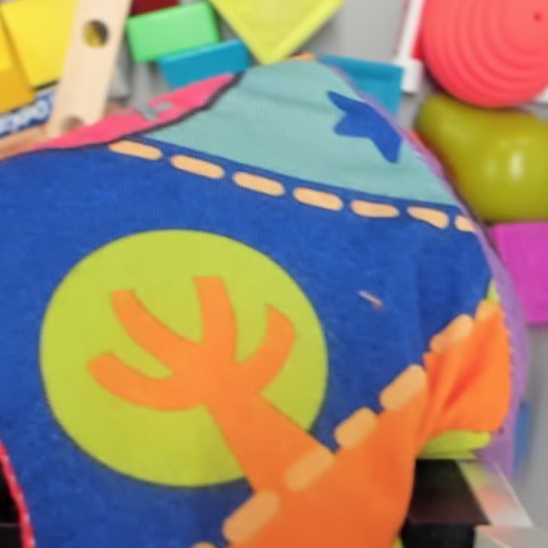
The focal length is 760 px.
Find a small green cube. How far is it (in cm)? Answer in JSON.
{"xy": [181, 27], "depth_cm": 40.0}
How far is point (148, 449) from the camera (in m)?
0.08
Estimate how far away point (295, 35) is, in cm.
40.1
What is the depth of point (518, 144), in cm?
40.9
